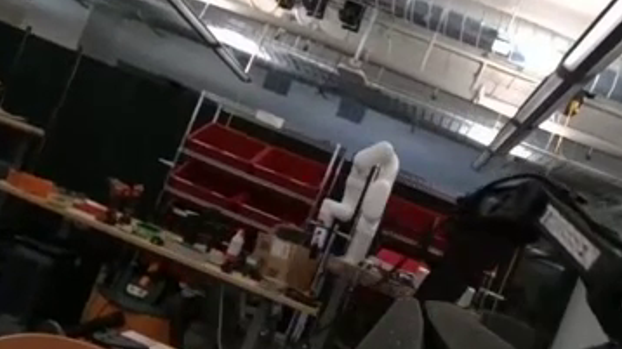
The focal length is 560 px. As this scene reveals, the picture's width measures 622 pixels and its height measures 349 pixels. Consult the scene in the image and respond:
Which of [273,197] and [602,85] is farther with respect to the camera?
[273,197]

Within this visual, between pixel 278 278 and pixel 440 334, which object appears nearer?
pixel 440 334

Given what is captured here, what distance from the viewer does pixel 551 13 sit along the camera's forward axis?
134.20 inches

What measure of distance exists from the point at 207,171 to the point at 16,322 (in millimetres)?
1850

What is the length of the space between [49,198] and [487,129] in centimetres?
340.6

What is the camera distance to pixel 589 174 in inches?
186.56

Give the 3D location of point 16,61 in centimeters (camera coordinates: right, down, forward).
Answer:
(-225.3, -85.4, 471.0)

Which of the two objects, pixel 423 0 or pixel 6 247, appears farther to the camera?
pixel 423 0

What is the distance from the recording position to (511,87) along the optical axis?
4527mm

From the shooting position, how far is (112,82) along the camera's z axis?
468.6 centimetres

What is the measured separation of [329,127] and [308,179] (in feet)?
3.39

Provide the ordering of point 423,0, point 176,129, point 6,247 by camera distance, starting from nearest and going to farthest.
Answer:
1. point 6,247
2. point 423,0
3. point 176,129

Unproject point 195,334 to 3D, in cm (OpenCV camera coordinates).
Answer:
(-63.3, 88.9, 313.3)

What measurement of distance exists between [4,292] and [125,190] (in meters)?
0.86

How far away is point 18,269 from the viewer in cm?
270.0

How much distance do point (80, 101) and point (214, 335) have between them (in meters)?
2.42

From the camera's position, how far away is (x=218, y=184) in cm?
422.0

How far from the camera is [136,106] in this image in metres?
4.64

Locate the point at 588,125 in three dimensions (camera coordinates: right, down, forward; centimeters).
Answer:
(224.9, -40.0, 438.9)

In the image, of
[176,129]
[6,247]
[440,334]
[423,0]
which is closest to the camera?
[440,334]

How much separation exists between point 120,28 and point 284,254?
329.9 centimetres

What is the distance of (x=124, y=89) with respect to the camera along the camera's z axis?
15.332 feet

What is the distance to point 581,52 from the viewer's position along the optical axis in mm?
2855
